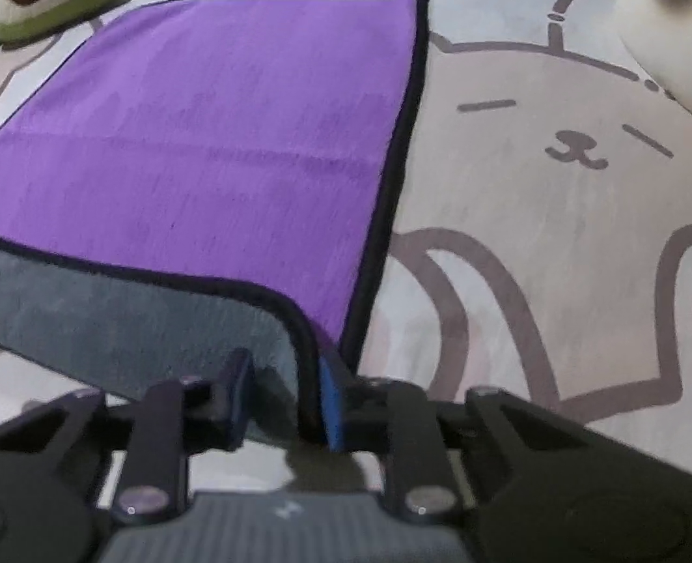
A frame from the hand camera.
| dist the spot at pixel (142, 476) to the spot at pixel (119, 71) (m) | 0.33 |
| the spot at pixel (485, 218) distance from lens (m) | 0.21 |
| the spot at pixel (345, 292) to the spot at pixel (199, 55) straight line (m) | 0.22 |
